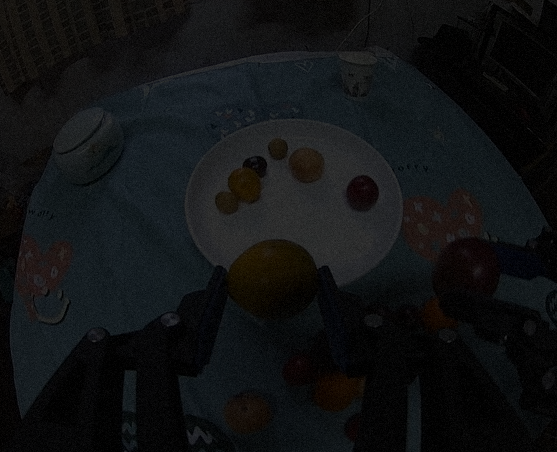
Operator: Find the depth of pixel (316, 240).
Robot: Somewhere near 28.4 centimetres.
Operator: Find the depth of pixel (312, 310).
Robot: Depth: 24.7 centimetres.
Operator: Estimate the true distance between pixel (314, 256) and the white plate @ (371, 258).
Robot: Looks like 6.1 centimetres.
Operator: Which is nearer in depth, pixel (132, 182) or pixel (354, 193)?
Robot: Pixel (354, 193) is closer.
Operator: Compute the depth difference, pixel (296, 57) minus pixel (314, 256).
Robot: I'd say 22.7 centimetres.
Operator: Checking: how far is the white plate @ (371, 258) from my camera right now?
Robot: The depth is 24.8 centimetres.
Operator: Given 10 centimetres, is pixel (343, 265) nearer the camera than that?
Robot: no
